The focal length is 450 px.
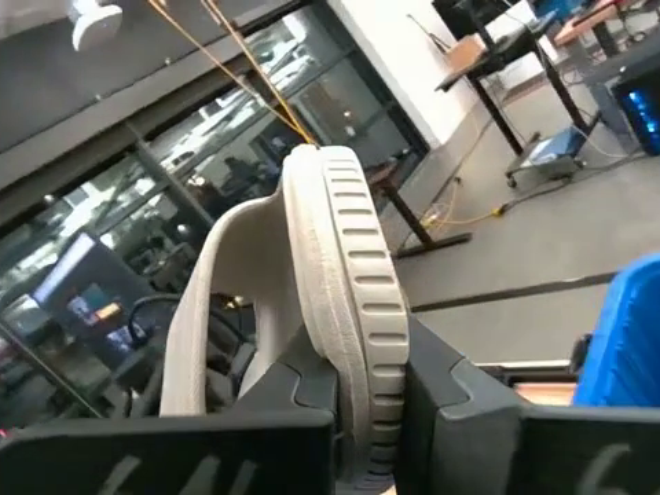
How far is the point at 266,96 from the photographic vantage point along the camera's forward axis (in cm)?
464.0

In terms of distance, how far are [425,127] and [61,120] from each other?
159.46 inches

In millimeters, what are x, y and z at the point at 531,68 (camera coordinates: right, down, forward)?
(2128, -1902, 4753)

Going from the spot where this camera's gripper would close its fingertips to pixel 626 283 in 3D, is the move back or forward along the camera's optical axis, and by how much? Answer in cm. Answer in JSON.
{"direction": "forward", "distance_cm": 37.4}

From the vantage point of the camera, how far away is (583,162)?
3.104 m

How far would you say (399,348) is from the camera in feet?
0.260

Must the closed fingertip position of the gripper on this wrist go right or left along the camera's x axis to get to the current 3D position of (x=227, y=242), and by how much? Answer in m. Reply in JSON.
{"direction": "left", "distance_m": 0.042}

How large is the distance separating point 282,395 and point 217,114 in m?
4.637

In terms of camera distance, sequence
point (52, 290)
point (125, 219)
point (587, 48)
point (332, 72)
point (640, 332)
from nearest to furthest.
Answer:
1. point (640, 332)
2. point (52, 290)
3. point (587, 48)
4. point (125, 219)
5. point (332, 72)

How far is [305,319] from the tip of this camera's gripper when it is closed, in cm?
2.9

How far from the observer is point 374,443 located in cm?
8.1

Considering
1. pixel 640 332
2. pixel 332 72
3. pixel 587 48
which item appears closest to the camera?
pixel 640 332

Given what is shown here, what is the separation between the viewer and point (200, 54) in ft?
13.451

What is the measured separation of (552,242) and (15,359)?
3.749 m

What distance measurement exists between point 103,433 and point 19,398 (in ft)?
13.180

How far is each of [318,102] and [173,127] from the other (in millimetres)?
1680

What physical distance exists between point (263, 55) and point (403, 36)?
189.4cm

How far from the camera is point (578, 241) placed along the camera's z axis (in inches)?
98.71

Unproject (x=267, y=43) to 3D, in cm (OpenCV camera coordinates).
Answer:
(-67.4, -219.3, 475.7)

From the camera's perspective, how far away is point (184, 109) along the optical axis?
4.116 metres

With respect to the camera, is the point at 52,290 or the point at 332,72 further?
the point at 332,72

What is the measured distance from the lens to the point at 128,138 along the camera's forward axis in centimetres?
378.6

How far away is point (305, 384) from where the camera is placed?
6.7 cm

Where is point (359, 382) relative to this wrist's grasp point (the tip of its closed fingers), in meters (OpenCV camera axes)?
(-0.003, 0.005, -0.032)

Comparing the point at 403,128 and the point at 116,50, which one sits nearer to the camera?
the point at 116,50

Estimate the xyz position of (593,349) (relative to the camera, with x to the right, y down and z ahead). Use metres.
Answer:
(0.258, 0.100, 0.441)
